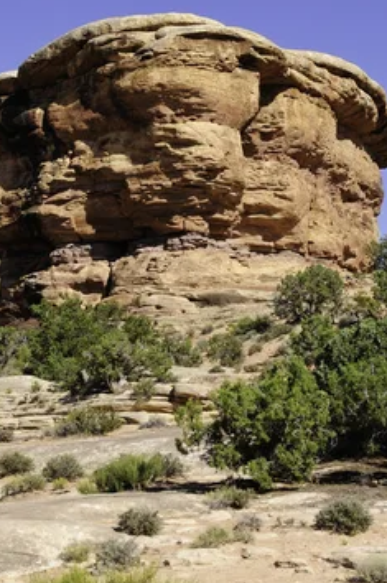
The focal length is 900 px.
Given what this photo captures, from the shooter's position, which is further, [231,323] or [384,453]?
[231,323]

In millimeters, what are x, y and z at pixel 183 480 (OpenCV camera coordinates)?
(-184, 3601, 17338)

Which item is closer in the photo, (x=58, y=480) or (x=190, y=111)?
(x=58, y=480)

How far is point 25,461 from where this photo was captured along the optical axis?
1871 cm

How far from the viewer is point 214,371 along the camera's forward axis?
28.7 m

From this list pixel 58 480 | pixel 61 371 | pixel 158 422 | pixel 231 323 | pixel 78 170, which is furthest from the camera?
pixel 78 170

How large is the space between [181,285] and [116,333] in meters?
10.0

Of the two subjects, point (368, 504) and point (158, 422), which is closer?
point (368, 504)

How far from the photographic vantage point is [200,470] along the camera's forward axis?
58.5 feet

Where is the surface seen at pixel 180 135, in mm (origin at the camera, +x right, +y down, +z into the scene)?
(-600, -7097, 40844)

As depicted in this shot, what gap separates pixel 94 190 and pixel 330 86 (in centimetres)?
1350

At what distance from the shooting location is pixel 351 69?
1884 inches

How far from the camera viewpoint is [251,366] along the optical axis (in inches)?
1160

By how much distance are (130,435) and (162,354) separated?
7094 mm

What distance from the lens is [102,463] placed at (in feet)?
59.6

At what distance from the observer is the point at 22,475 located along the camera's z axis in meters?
18.4

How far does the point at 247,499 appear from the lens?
14697 millimetres

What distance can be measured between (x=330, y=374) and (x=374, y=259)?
3346cm

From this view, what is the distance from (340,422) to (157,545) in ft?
20.0

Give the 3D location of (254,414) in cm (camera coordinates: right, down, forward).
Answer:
(111, 222, 1631)

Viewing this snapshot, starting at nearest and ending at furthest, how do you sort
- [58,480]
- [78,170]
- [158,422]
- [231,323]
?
[58,480] < [158,422] < [231,323] < [78,170]

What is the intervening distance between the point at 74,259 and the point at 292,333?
53.7 feet

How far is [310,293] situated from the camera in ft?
117
